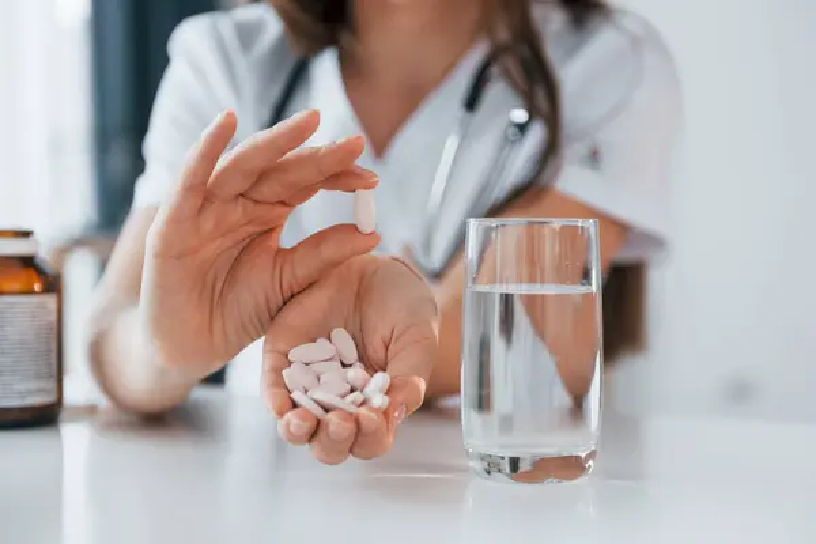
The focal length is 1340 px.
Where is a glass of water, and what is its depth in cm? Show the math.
Location: (531, 347)
Endpoints: (531, 480), (533, 219)
Span in pixels = √((533 - 531)² + (480 - 219)²) = 261 px
Physical span ≈ 14.2 cm
Distance from the camera = focal length × physical span / span in pixels = 1340 × 14.2 / 261 = 72.9 cm
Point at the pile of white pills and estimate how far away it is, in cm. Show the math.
Location: (333, 377)
Endpoints: (290, 362), (386, 396)
Span in pixels = √((386 - 290)² + (396 - 362)²) = 102 px
Physical span ≈ 5.7 cm
Distance from the camera = focal length × physical span / span in pixels = 1340 × 5.7 / 102 = 74.9 cm
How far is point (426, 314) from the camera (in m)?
0.793
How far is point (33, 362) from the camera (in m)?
0.894
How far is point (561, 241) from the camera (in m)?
0.722
